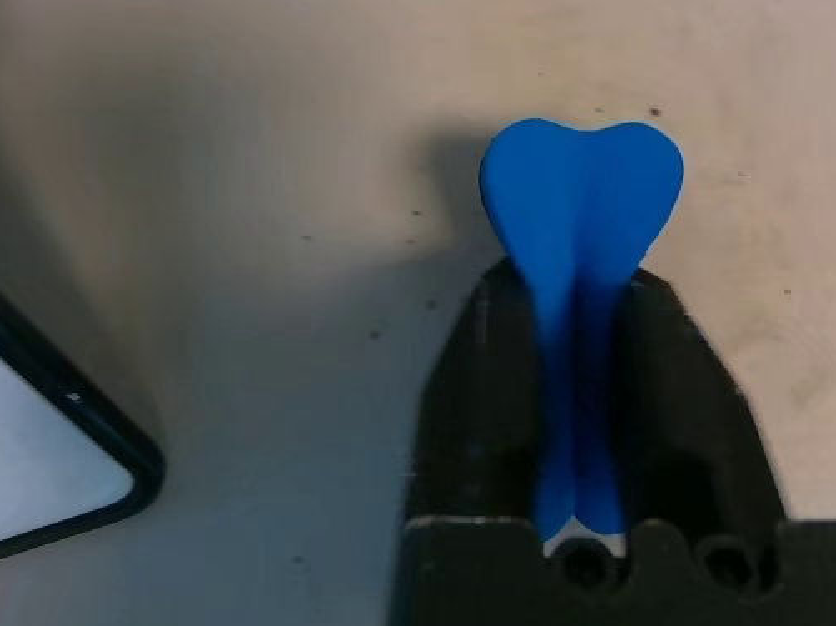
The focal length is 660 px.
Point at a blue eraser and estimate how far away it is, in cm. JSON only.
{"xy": [582, 193], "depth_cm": 10.4}
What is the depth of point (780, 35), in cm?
11.9
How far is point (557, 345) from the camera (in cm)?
10.4
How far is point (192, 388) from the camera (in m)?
0.12
